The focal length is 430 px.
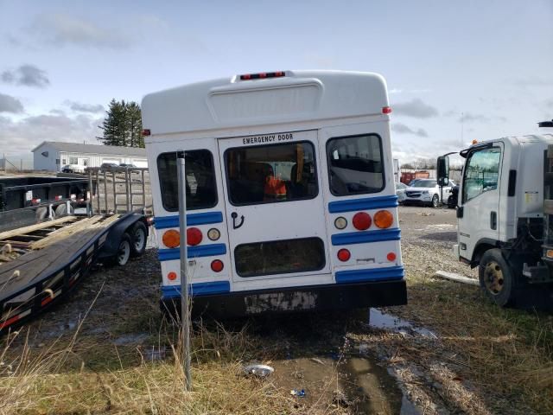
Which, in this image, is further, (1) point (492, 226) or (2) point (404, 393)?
(1) point (492, 226)

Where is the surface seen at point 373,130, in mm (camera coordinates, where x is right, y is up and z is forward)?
(1009, 793, 4477)

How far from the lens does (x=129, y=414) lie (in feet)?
10.3

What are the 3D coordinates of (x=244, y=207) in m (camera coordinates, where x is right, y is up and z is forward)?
(-0.34, 0.00, 4.64)

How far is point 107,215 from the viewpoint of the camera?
10.2 m

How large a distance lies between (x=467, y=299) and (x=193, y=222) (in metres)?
4.34

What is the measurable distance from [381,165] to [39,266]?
16.0ft

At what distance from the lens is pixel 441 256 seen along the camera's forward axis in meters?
10.0

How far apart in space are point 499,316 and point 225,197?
3.90 meters

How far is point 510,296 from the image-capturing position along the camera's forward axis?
580 cm

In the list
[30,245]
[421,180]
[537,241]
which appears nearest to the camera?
[537,241]

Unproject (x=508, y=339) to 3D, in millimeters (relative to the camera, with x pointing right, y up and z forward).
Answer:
(2605, -1479, 4844)

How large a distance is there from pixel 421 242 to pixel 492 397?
8.76 m

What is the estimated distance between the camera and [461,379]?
3.96 meters

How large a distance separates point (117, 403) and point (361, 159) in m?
3.15

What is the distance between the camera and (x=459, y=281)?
24.5 feet

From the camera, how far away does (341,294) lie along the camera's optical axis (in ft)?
15.1

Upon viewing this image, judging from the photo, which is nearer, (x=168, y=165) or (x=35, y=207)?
(x=168, y=165)

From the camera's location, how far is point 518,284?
5.76 metres

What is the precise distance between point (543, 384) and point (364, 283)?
1765 mm

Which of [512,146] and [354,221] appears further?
[512,146]

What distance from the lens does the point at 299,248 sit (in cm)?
466

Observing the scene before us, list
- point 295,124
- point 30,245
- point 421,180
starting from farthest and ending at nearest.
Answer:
point 421,180 → point 30,245 → point 295,124
